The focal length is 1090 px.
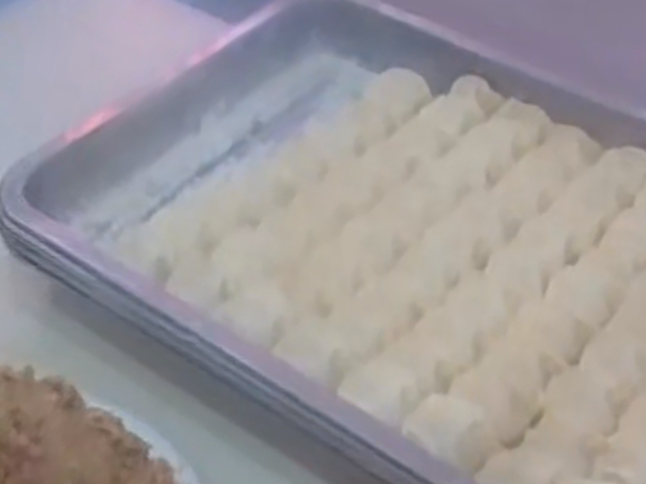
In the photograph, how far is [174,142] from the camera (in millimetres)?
645

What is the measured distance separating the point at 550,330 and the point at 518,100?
16.8 centimetres

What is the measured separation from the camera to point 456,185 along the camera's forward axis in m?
0.591

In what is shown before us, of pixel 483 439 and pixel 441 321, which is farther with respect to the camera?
pixel 441 321

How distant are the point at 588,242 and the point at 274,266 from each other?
16.2cm

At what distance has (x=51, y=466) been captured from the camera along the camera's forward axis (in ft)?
1.449

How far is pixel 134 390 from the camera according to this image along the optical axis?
1.804 ft

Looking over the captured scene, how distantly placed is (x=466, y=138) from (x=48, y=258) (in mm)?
241

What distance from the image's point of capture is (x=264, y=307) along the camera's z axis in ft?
1.738

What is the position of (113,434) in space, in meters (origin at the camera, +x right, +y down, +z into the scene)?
(-0.089, 0.082, 0.474)

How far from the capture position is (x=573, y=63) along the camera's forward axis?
6.421 ft

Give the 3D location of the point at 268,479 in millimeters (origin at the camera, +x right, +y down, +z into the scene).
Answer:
(-25, 110, 511)

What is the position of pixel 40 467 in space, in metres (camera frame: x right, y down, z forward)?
(-0.112, 0.090, 0.441)

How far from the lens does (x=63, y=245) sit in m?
0.534

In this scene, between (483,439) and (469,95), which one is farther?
(469,95)

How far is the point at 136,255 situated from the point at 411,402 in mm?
164

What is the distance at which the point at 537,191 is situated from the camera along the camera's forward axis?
23.05 inches

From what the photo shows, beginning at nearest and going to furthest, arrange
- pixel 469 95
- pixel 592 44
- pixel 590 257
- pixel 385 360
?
pixel 385 360 < pixel 590 257 < pixel 469 95 < pixel 592 44

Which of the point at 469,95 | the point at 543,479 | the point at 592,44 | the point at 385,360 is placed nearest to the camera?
the point at 543,479

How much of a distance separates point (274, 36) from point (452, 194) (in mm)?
182

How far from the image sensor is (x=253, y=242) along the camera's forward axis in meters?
0.560

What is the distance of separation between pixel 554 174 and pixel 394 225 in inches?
3.93
